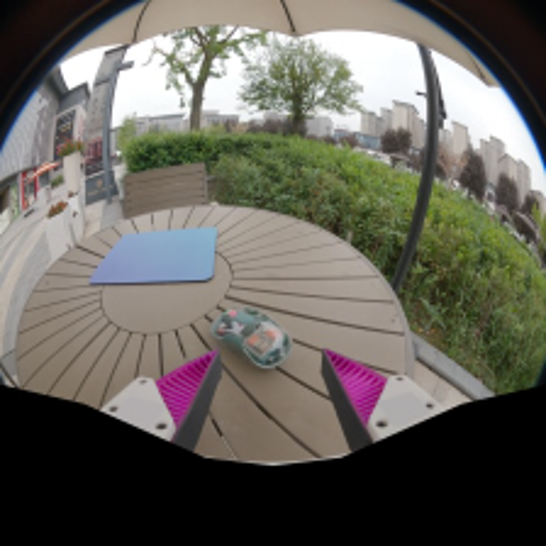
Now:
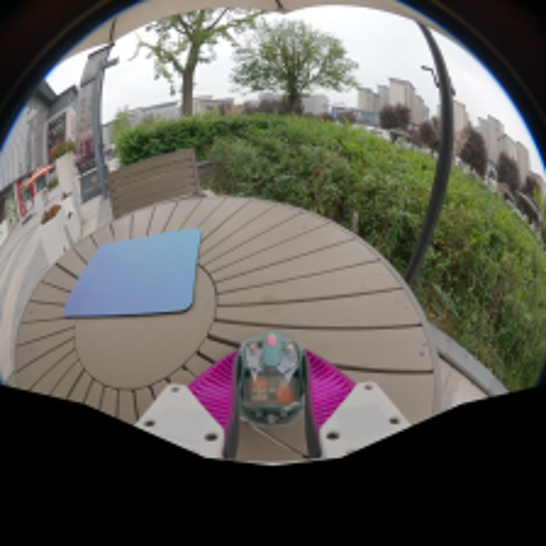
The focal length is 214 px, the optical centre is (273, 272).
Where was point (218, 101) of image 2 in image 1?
[223, 116]
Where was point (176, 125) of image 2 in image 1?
[184, 138]
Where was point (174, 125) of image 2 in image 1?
[182, 138]
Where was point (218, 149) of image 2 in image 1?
[222, 166]
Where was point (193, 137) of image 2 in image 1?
[200, 152]
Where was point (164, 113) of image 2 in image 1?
[170, 124]
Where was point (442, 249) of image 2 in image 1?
[430, 266]
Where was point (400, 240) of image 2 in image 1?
[391, 258]
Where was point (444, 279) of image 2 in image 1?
[433, 295]
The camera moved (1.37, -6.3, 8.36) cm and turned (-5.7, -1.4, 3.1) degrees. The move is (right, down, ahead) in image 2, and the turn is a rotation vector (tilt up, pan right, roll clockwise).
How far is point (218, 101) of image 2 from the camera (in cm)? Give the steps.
Match in image 1: (223, 116)
Lens distortion: too large to triangulate
Estimated depth ≈ 401.8 cm
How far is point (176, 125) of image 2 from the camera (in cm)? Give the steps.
Match in image 1: (184, 138)
Lens distortion: too large to triangulate
Estimated depth ≈ 249.8 cm
